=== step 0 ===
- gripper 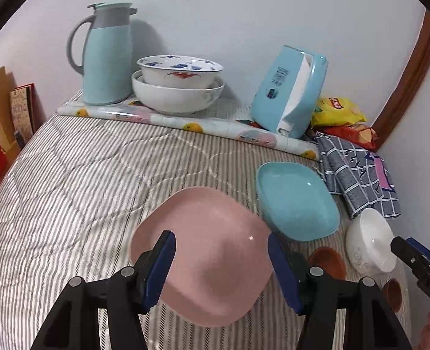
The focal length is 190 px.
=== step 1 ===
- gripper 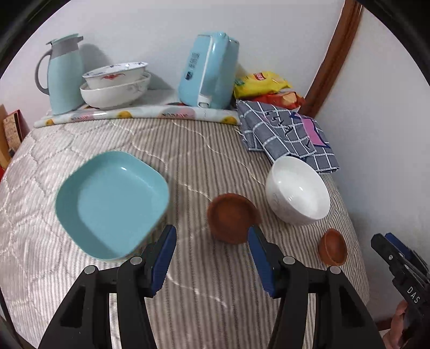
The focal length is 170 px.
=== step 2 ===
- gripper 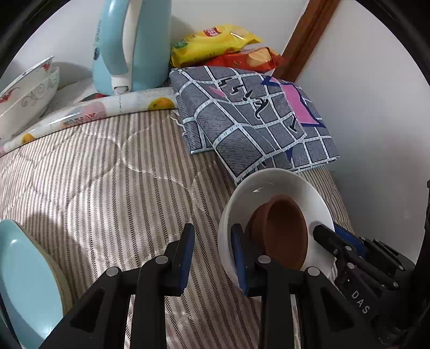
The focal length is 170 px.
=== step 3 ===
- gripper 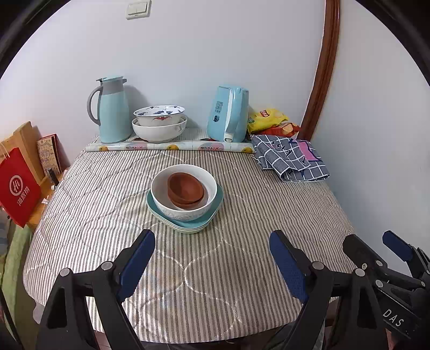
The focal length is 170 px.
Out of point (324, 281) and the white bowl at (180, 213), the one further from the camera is the white bowl at (180, 213).
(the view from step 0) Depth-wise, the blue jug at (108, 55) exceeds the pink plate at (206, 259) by 81 millimeters.
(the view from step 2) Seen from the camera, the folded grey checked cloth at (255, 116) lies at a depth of 210 millimeters.
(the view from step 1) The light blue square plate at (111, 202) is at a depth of 195 millimeters.
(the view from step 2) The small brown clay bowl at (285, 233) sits 123 millimeters from the camera.
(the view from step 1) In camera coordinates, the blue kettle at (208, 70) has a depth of 260 millimeters.
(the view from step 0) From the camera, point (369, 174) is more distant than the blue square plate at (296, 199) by 53 millimeters.
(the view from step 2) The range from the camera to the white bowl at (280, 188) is 143 millimeters.
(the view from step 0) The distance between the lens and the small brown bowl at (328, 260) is 211 millimeters.
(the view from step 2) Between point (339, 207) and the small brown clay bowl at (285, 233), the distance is 204 millimeters.
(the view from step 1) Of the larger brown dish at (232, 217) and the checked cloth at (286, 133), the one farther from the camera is the checked cloth.
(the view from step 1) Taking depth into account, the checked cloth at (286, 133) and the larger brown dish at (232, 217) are 255 millimeters apart.
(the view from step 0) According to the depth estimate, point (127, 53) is 317 millimeters from the camera.
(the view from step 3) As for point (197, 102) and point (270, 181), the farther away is point (197, 102).
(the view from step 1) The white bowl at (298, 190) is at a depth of 272 millimeters.
